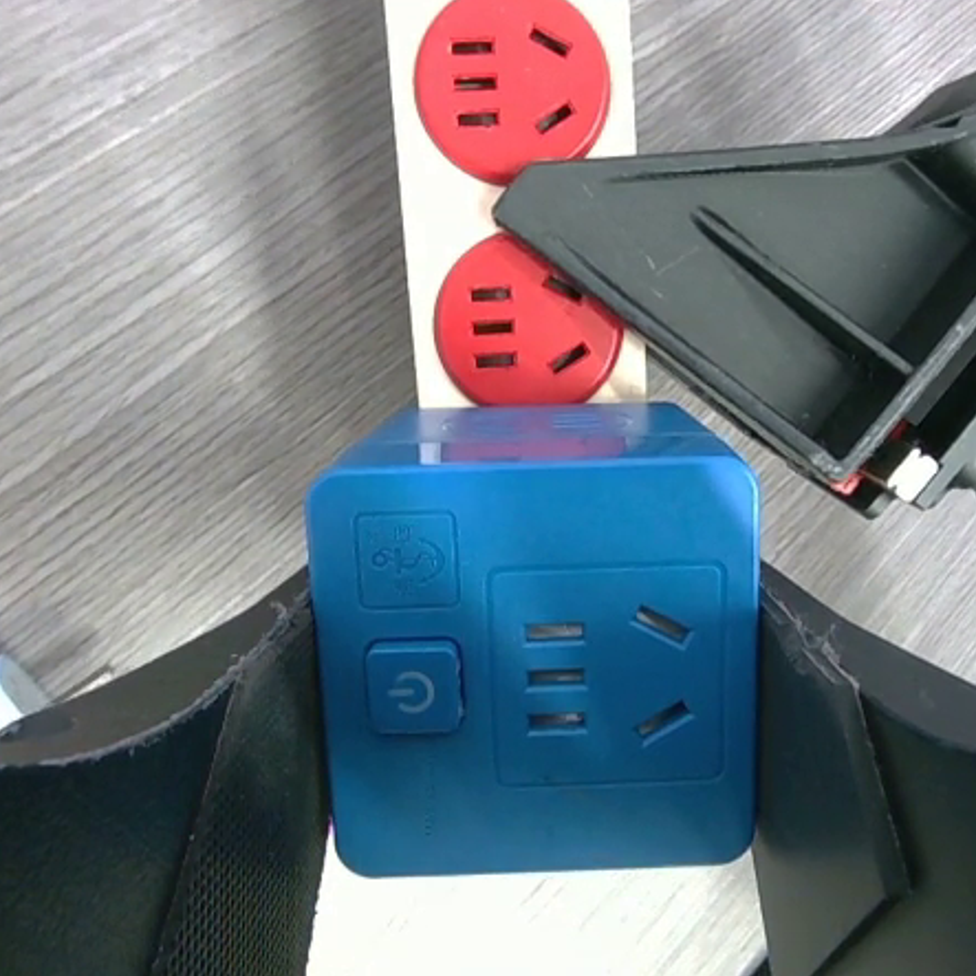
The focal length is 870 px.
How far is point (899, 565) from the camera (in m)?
0.335
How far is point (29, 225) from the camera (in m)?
0.183
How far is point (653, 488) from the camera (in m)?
0.109
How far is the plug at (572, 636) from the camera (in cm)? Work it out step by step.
Physical size ≈ 5.7 cm
Edge pixels: (318, 646), (756, 630)
Size in pixels = √((756 - 318)² + (646 - 630)²) = 438 px
Distance = focal length × physical size / size in pixels = 870 × 5.7 / 438 = 11.3 cm
